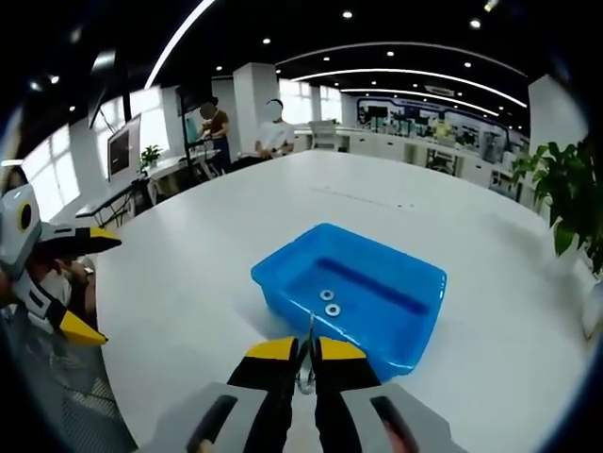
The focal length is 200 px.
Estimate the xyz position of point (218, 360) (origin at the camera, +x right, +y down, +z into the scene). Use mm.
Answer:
(-87, 121, 161)

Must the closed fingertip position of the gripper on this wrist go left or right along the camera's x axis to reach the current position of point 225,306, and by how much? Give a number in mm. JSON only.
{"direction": "left", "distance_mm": 100}

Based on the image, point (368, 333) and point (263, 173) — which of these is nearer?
point (368, 333)

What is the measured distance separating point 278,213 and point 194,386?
352 mm

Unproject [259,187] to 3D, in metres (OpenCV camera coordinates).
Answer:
(-0.134, -0.157, 0.573)

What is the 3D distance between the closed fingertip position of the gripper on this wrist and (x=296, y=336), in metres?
0.072

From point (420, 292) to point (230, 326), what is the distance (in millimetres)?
216

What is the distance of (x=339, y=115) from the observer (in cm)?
526.4

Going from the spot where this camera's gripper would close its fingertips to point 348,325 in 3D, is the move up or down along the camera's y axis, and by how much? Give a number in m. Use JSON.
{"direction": "down", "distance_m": 0.026}

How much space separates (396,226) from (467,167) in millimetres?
2224

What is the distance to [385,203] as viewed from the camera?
441 mm

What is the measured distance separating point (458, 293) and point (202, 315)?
0.336m

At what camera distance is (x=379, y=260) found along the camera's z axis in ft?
0.717

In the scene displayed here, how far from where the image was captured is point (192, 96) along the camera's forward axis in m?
1.167

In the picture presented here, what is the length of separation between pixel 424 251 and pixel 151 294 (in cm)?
44.1

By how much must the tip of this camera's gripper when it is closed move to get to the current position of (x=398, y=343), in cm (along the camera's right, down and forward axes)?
(9.0, 4.2, 3.8)

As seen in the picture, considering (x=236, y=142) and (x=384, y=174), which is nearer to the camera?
(x=384, y=174)

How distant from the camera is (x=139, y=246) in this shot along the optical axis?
344mm

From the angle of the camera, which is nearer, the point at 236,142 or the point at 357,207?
the point at 357,207

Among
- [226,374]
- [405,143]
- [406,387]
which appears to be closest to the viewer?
[406,387]

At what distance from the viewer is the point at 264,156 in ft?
6.447

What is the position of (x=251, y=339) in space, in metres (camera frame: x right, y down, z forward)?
(-0.055, 0.103, 0.185)

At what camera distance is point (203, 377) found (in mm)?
142

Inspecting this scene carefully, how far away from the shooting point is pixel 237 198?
0.511 meters

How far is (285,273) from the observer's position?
22.1 cm

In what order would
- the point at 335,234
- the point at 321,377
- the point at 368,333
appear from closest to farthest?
the point at 321,377
the point at 368,333
the point at 335,234

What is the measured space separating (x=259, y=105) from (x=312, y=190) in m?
3.421
